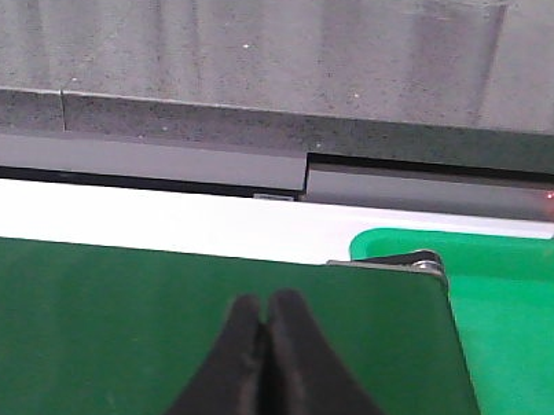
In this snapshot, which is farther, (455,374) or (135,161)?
(135,161)

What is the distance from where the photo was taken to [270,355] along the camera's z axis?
91mm

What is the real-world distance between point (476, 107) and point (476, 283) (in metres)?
0.173

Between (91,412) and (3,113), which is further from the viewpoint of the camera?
(3,113)

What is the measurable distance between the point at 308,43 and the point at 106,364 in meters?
0.491

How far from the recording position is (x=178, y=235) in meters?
0.577

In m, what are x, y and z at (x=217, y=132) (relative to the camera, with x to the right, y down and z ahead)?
(-0.053, -0.067, 0.598)

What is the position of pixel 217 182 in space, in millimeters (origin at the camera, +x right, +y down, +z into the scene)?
(-56, -24, 635)

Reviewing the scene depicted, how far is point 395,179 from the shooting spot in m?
0.629

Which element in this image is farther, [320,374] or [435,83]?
[435,83]

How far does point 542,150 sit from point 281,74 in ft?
0.821

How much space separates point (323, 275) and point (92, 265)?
144mm

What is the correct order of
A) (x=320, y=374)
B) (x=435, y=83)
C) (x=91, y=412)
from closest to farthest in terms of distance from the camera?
(x=320, y=374), (x=91, y=412), (x=435, y=83)

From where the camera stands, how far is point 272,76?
25.85 inches

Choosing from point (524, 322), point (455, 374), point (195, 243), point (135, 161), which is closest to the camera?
point (455, 374)

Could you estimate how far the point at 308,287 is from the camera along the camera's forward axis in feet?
1.381

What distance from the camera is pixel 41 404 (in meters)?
0.333

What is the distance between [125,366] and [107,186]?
1.030ft

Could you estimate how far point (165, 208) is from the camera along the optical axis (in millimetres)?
612

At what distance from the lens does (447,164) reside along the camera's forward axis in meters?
0.607

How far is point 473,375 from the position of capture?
0.468 meters

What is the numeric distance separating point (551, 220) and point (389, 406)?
1.201ft

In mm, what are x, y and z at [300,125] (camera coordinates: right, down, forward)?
(21, -72, 593)
